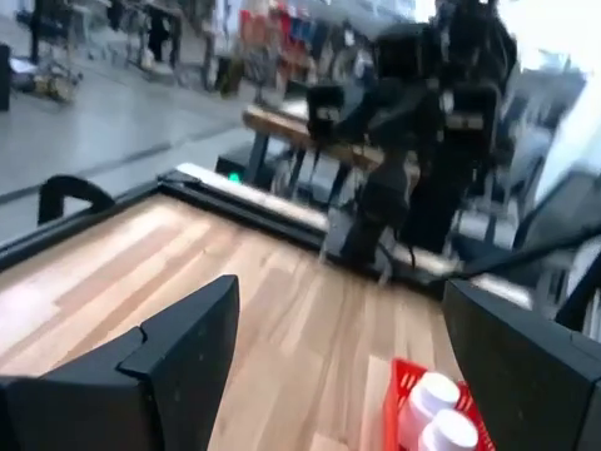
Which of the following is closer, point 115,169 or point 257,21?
point 115,169

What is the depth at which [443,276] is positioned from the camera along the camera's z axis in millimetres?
682

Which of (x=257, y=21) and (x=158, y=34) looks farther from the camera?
(x=158, y=34)

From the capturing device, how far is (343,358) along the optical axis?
0.475 metres

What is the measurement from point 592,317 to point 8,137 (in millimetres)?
3366

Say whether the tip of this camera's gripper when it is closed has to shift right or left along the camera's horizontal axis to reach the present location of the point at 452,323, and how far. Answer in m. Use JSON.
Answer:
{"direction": "right", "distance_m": 0.026}

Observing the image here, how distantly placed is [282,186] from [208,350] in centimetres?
221.4

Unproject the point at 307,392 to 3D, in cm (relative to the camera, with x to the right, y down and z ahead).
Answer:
(0.7, 17.1, 41.3)

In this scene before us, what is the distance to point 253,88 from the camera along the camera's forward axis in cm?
474.2

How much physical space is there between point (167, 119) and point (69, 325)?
4.180m

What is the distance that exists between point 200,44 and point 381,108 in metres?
4.890

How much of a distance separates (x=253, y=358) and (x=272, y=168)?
1606mm

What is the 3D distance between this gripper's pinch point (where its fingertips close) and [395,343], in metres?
0.460

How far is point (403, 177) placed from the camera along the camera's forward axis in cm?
63.3

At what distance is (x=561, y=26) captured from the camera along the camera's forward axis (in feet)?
11.689

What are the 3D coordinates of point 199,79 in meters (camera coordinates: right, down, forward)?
(-1.199, -1.739, 4.874)

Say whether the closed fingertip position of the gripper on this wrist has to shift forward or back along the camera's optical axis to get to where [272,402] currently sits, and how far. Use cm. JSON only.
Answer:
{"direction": "forward", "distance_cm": 28.0}

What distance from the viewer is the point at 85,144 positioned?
10.138ft

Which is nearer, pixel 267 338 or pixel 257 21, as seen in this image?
pixel 267 338

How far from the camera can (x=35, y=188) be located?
7.701 ft

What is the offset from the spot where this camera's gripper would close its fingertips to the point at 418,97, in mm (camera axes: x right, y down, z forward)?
(90, -131, 240)

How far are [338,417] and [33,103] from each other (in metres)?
4.089

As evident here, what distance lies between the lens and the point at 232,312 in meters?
0.098

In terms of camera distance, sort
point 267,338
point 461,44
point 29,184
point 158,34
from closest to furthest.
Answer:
point 461,44
point 267,338
point 29,184
point 158,34

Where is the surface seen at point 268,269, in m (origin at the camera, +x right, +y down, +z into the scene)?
(-0.047, 0.066, 0.607)

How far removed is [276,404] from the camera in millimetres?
389

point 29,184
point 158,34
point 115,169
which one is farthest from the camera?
point 158,34
